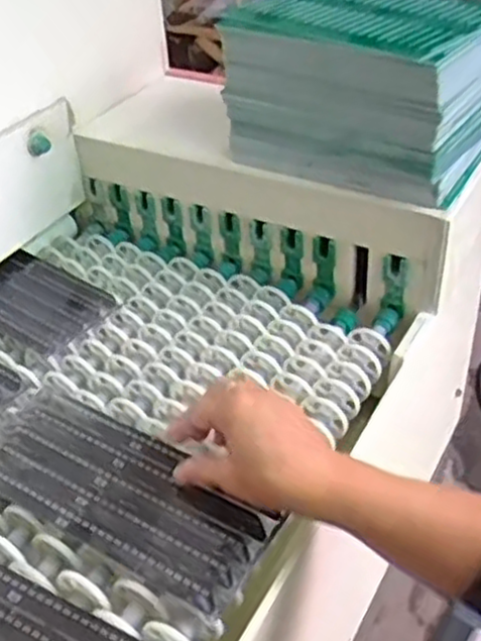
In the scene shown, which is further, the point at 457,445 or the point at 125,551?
the point at 457,445

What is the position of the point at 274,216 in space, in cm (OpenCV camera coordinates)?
(3.3, -10.1, 72.4)

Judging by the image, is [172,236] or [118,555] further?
[172,236]

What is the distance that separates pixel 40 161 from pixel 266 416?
409 millimetres

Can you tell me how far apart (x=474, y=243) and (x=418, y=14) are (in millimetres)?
281

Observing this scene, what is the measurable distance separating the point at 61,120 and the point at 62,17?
0.126m

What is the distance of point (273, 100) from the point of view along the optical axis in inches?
25.86

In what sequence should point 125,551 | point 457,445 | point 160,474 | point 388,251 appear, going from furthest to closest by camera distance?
1. point 457,445
2. point 388,251
3. point 160,474
4. point 125,551

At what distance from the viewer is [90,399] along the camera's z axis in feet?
2.069

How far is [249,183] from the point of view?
71.6 cm

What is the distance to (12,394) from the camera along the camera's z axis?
628 millimetres

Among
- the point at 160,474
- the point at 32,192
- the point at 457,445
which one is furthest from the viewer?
the point at 457,445

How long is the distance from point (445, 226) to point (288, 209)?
153 mm

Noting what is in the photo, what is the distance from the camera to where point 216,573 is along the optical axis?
0.482 metres

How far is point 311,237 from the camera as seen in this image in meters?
0.716

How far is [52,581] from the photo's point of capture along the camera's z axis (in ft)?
1.637

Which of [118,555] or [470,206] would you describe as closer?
[118,555]

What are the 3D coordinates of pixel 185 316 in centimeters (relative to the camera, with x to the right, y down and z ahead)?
(-5.2, -0.4, 71.0)

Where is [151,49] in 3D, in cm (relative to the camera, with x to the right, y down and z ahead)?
(-10.6, -32.4, 88.8)

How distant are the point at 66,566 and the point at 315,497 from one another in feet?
0.587

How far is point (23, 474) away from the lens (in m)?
0.552

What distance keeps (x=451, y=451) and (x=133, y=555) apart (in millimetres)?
1362

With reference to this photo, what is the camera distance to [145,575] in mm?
482
